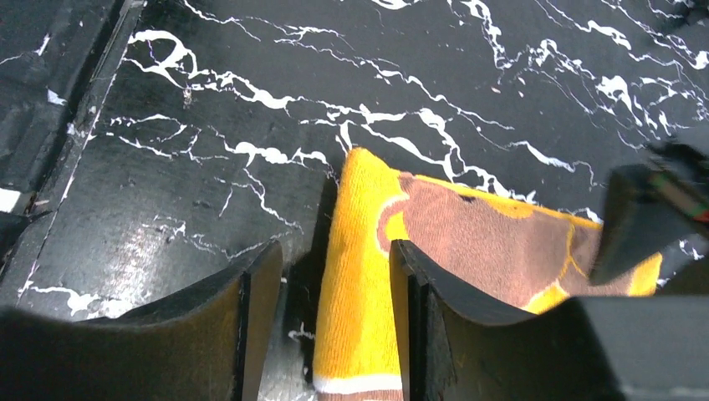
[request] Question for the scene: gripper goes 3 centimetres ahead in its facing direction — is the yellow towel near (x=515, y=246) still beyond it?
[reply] yes
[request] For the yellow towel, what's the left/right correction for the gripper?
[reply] 11.4 centimetres to the right
